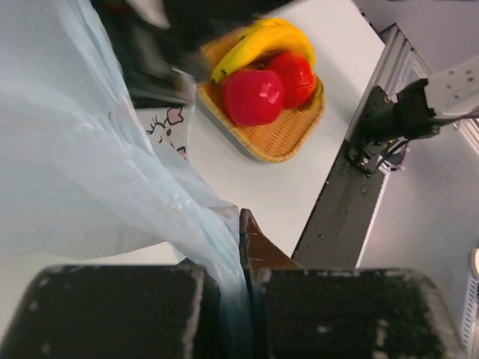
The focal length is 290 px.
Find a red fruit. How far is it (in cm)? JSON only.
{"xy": [253, 93], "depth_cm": 34.5}
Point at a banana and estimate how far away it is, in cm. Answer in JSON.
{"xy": [266, 39], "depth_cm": 36.7}
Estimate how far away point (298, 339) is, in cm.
3.0
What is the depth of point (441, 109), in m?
0.415
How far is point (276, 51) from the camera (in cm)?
39.3
